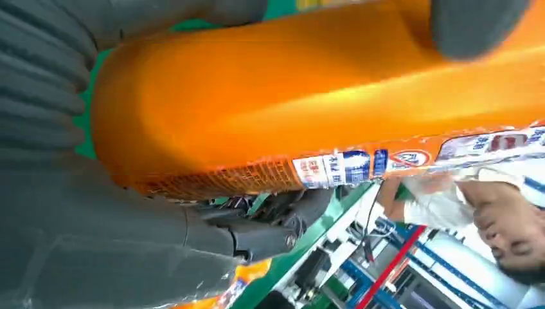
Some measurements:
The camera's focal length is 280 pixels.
Hey, which is nearer the camera, the spot at pixel (235, 290) or the spot at pixel (358, 235)?
=> The spot at pixel (235, 290), by the look of it.
How far do you reckon the spot at pixel (358, 235) is from the spot at pixel (329, 216)?
=> It comes to 0.216 m.
Could you estimate how far the spot at pixel (329, 216) is from the camera?
=> Looks like 0.756 m.
